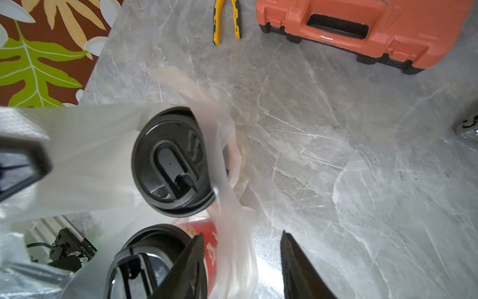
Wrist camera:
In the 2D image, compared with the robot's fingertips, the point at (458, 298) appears lower.
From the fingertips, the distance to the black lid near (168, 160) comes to 0.080 meters.
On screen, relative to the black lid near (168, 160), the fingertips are lower.
